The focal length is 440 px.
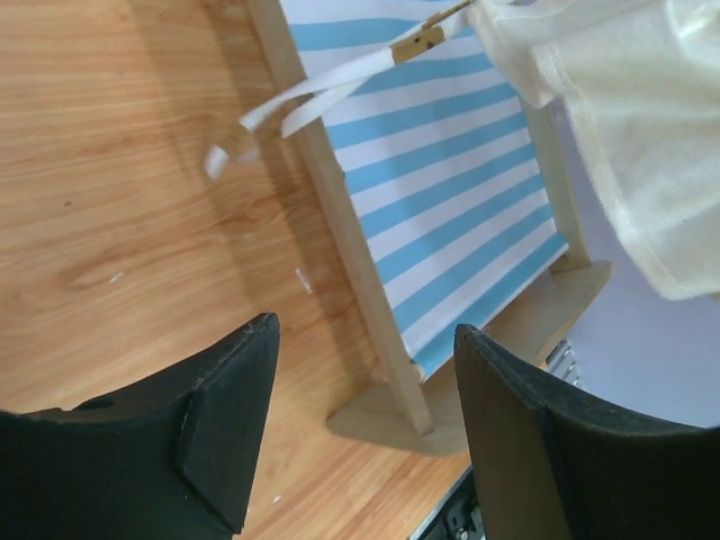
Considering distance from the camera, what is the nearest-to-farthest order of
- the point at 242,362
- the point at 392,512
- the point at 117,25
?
1. the point at 242,362
2. the point at 117,25
3. the point at 392,512

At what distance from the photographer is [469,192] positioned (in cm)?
47.3

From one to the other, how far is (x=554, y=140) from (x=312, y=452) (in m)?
0.454

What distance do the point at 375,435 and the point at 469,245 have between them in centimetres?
20.8

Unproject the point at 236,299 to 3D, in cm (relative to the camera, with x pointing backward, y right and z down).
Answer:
(-36.1, -10.7, 2.1)

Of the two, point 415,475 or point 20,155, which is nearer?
point 20,155

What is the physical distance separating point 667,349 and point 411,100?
1.843ft

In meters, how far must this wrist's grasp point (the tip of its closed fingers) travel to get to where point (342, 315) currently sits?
0.287

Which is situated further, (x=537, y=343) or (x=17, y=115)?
(x=537, y=343)

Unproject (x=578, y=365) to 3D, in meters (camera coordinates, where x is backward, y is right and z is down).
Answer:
(-0.775, 0.376, 0.162)

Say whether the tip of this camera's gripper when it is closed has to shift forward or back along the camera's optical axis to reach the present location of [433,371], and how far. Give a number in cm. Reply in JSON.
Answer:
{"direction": "forward", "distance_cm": 19.3}

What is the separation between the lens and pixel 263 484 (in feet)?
1.173

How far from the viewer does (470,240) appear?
45.2 centimetres

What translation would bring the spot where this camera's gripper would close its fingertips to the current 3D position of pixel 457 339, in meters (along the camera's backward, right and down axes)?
(0.006, 0.030, 0.003)

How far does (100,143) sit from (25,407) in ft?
0.586

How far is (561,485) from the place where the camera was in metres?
0.066

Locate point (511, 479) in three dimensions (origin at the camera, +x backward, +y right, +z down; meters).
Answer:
(-0.089, 0.029, 0.042)

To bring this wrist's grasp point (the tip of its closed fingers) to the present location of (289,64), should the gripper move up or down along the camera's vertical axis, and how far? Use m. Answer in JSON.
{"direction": "up", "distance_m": 0.158}

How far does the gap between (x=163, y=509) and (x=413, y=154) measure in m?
0.393

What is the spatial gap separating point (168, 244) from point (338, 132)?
0.531 feet

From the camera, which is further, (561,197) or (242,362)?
(561,197)

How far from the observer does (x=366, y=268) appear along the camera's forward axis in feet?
1.025

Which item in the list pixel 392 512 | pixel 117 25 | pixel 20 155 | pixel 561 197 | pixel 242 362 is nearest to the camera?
pixel 242 362

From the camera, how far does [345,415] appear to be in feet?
1.325

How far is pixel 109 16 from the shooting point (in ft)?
1.044

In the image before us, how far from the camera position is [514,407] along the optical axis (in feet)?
0.288

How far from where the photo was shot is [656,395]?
2.307 ft
